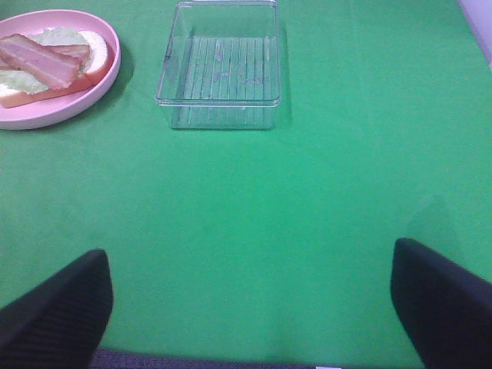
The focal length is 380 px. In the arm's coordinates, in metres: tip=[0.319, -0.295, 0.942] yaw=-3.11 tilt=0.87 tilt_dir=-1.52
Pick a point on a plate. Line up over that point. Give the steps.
Plate: pixel (43, 113)
Going straight down, the gripper lands at: (244, 340)
Gap right in the picture ~ -0.221 m
Gap up in the picture ~ 0.230 m
Picture right, in the arm's axes = (cos(yaw), sin(yaw)) = (cos(-3.11), sin(-3.11)) = (-1.000, -0.032)
Picture up, in the arm's axes = (-sin(yaw), cos(yaw)) = (0.032, -1.000)
Move = gap right * picture right + gap up * picture up = -0.221 * (-1.000, -0.032) + 0.230 * (0.032, -1.000) = (0.228, -0.223) m
Target = tip + move = (0.319, -0.295) + (0.228, -0.223) = (0.547, -0.518) m
Distance to move = sqrt(0.228**2 + (-0.223)**2) = 0.319 m
Already lined up (within 0.02 m)? 0.319 >= 0.02, so no
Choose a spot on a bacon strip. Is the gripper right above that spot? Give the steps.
Bacon strip: pixel (55, 69)
Going straight down, the gripper lands at: (244, 340)
Gap right in the picture ~ -0.225 m
Gap up in the picture ~ 0.298 m
Picture right, in the arm's axes = (cos(yaw), sin(yaw)) = (cos(-3.11), sin(-3.11)) = (-1.000, -0.032)
Picture up, in the arm's axes = (-sin(yaw), cos(yaw)) = (0.032, -1.000)
Move = gap right * picture right + gap up * picture up = -0.225 * (-1.000, -0.032) + 0.298 * (0.032, -1.000) = (0.235, -0.291) m
Target = tip + move = (0.319, -0.295) + (0.235, -0.291) = (0.554, -0.586) m
Distance to move = sqrt(0.235**2 + (-0.291)**2) = 0.374 m
Lined up (within 0.02 m)? 0.374 >= 0.02, so no
